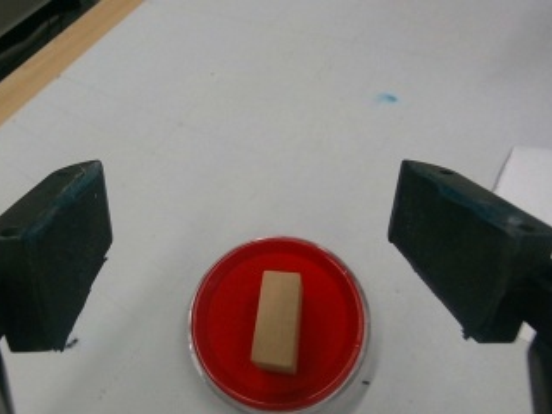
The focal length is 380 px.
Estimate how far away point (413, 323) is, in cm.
16.3
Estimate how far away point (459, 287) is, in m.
0.082
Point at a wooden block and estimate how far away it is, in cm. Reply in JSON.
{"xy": [280, 294], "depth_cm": 14.4}
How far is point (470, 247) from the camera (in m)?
0.079
